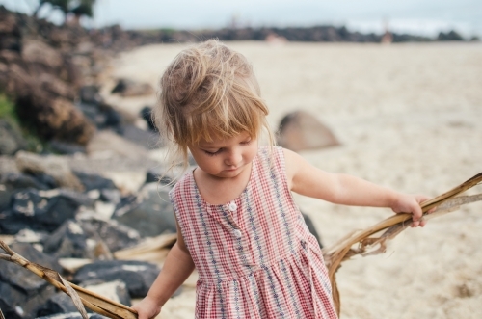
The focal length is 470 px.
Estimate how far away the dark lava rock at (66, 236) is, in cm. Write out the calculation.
Endpoints: (44, 242), (96, 242)
Real size ≈ 32.9 cm
Size in the image = 96 - 44 = 52 px
Distance = focal length · real size / size in the image = 470 · 32.9 / 52 = 297.4 cm
